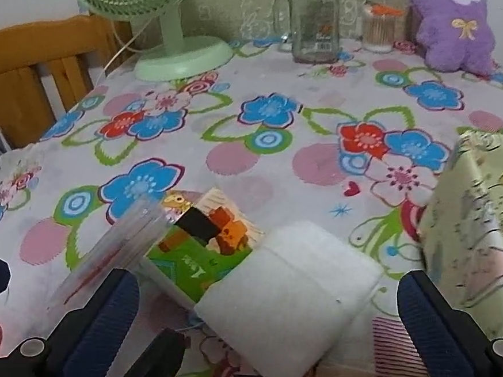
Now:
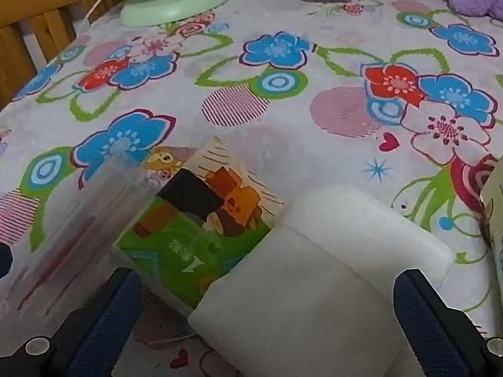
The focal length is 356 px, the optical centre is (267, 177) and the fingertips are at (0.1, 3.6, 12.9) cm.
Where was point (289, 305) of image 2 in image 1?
[263, 303]
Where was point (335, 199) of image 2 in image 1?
[298, 230]
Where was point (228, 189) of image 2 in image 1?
[225, 222]
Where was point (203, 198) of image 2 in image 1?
[206, 227]
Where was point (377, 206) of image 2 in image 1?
[326, 235]
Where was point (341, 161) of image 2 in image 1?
[312, 204]
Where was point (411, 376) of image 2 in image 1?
[352, 354]
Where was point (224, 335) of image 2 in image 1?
[217, 324]
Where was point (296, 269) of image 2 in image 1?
[269, 277]
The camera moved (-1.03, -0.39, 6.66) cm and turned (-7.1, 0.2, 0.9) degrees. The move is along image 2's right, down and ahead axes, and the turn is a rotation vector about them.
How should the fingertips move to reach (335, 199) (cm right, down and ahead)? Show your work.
In image 1: (298, 230)
Lens distortion: small
With the camera's turn undone = (298, 230) rotated by (7.1, -0.2, -0.9) degrees = (297, 185)
Disparity in x = 297 - 335 = -38 px
Pixels from centre = 297 - 267 = 30 px
Depth = (focal length · move right - pixels from centre · move ahead) / disparity = (356 · (-1.03) - 30 · 6.66) / (-38) = (-366.68 - 199.8) / (-38) = -566.48 / (-38) = 14.9 cm
Right of the camera = (x - centre x) · depth / focal length = (335 - 267) · 14.9 / 356 = 2.8 cm
Down from the camera = (y - centre y) · depth / focal length = (199 - 177) · 14.9 / 356 = 0.9 cm
Offset = (right, down, depth) - fingertips = (2.8, 0.9, 14.9) - (0.1, 3.6, 12.9) = (2.7, -2.7, 2.0) cm
Between the fingers? no
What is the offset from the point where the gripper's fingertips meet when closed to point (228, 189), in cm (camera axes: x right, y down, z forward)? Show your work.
In image 1: (225, 222)
Lens distortion: too large to triangulate
Estimated depth ≈ 16.0 cm
Right of the camera = (x - centre x) · depth / focal length = (228 - 267) · 16.0 / 356 = -1.8 cm
Down from the camera = (y - centre y) · depth / focal length = (189 - 177) · 16.0 / 356 = 0.5 cm
Offset = (right, down, depth) - fingertips = (-1.8, 0.5, 16.0) - (0.1, 3.6, 12.9) = (-1.9, -3.1, 3.1) cm
Between the fingers? no
